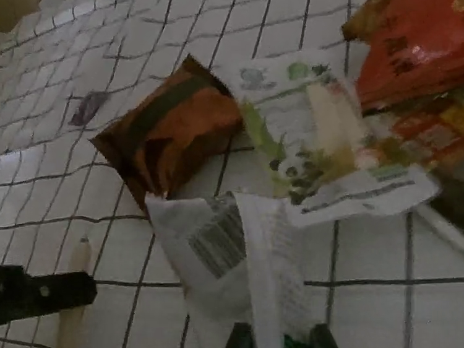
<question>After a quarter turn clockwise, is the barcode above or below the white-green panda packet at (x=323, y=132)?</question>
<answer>above</answer>
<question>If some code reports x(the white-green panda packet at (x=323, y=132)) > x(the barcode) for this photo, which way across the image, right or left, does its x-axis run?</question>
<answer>right</answer>
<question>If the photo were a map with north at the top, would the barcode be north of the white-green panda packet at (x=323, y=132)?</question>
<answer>no</answer>
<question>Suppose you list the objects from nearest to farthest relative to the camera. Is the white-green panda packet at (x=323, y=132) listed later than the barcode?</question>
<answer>yes</answer>
